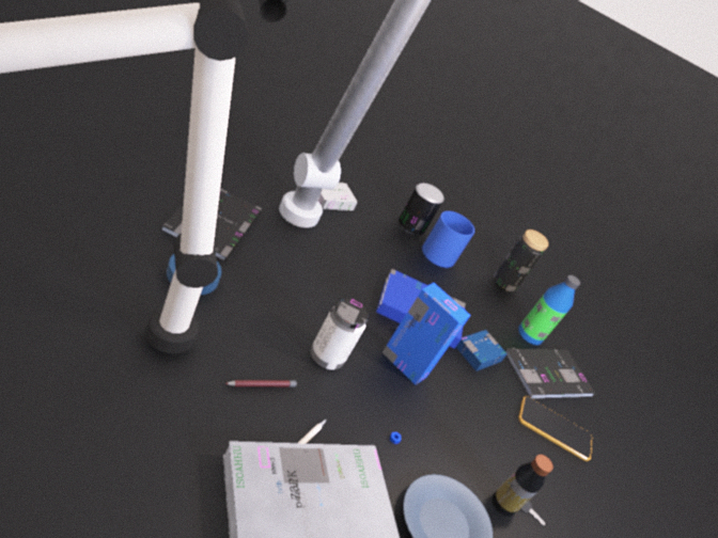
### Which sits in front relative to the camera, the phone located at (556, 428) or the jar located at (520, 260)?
the phone

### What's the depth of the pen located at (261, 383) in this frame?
109.6 centimeters

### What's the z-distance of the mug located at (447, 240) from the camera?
153.4 centimeters

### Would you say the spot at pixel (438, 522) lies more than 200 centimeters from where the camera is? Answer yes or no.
no

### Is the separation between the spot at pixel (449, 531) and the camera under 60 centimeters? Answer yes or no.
no

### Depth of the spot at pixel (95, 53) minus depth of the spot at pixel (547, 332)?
-76.8 centimeters

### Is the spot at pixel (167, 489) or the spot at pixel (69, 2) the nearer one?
the spot at pixel (167, 489)

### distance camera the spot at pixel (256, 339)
117.5 centimeters

